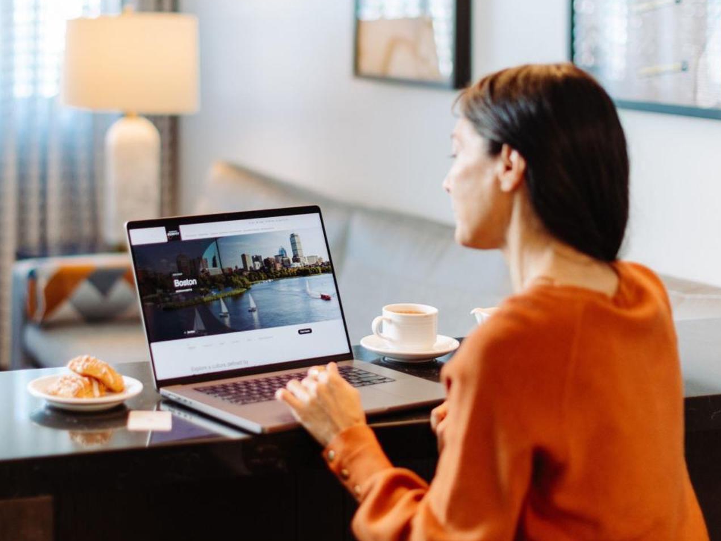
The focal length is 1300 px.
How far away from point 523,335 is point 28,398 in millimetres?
632

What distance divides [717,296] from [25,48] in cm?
327

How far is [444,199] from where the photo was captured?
3444 mm

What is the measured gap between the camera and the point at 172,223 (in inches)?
63.1

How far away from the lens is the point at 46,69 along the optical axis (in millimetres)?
4896

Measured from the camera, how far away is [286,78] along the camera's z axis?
4.36 meters

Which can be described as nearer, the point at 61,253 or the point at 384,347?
the point at 384,347

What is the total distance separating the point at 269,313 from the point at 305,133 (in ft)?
8.74

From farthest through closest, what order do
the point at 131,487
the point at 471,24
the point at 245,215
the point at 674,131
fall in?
the point at 471,24, the point at 674,131, the point at 245,215, the point at 131,487

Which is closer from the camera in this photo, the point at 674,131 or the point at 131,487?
the point at 131,487

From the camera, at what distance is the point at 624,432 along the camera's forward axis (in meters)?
1.22

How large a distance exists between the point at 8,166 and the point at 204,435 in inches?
147

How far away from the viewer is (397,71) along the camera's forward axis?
3595 millimetres

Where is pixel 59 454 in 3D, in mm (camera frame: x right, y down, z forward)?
(-301, 185, 1295)

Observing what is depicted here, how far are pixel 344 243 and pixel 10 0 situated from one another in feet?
6.77

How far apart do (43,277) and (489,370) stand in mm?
2888

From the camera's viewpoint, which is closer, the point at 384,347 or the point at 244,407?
the point at 244,407

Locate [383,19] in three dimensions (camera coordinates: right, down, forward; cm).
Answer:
(6, -71, 366)

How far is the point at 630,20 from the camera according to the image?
8.83ft

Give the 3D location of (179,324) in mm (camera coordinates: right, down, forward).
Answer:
(-220, 66, 1575)

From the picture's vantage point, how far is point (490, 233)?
1333 millimetres

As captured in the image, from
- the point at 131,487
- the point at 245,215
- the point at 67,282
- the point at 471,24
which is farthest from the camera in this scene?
the point at 67,282

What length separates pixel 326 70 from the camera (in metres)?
4.09
